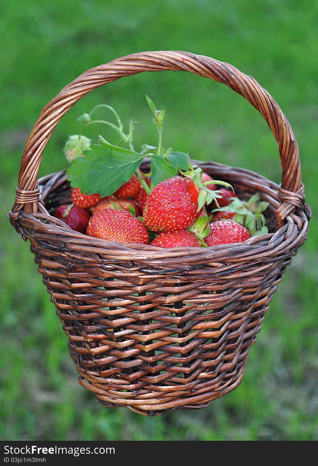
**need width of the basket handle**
153 mm

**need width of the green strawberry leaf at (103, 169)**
33 mm

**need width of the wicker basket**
148 mm

